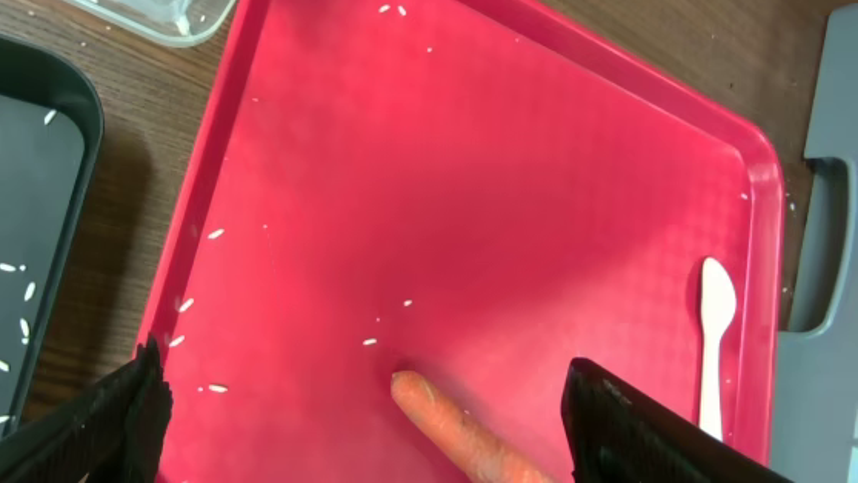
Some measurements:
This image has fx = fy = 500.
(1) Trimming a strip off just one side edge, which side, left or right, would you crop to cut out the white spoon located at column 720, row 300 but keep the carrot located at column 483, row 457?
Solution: Right.
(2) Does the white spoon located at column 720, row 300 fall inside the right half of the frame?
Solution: Yes.
